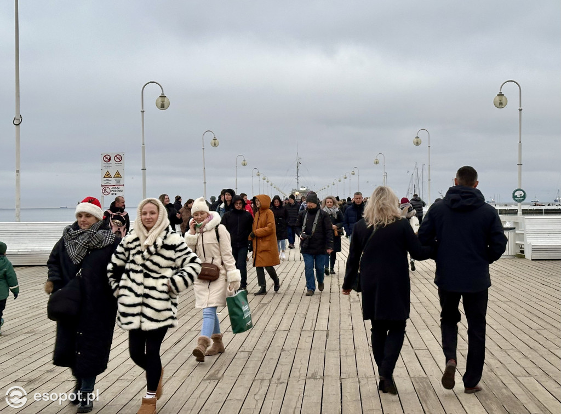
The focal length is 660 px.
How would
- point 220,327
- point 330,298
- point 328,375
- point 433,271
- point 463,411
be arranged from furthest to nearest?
point 433,271, point 330,298, point 220,327, point 328,375, point 463,411

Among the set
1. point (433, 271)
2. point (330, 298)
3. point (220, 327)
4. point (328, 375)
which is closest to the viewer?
point (328, 375)

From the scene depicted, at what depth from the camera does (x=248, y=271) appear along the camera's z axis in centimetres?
1642

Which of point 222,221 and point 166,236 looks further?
point 222,221

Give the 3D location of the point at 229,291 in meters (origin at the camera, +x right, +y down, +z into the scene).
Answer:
(-0.53, 0.89, 6.91)

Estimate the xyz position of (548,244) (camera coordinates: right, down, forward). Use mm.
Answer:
(7303, 1024, 17922)

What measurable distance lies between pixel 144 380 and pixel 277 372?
126 centimetres

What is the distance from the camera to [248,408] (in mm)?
5164

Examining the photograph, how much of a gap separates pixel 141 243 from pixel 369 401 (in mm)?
2223

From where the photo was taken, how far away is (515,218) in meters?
19.1

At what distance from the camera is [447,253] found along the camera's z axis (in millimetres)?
5461

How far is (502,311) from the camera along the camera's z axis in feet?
32.0

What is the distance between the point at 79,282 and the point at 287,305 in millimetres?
6033

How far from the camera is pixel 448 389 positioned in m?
5.49

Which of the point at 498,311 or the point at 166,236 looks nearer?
the point at 166,236

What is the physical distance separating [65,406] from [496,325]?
565cm

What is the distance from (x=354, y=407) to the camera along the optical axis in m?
5.13

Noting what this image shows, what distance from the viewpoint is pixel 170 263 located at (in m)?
5.13

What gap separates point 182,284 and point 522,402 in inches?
112

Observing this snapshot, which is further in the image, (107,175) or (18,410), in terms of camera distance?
(107,175)

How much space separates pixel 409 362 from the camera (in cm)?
664

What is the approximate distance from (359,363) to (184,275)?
244 centimetres

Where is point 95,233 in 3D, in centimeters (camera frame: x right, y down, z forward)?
(-145, 21, 512)
